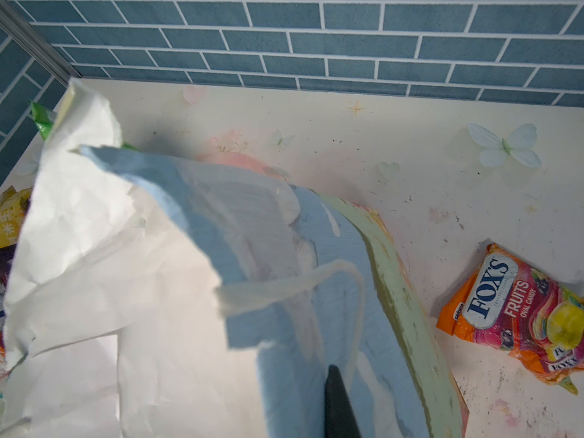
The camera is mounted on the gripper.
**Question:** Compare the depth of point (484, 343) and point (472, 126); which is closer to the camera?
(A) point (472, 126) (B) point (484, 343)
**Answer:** (B)

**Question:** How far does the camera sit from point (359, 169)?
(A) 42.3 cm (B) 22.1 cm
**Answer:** (A)

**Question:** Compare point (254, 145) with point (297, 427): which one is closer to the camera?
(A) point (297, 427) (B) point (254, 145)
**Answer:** (A)

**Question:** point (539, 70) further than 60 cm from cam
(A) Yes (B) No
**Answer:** (B)

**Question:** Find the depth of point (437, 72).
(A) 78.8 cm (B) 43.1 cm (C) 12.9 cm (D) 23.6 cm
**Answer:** (B)

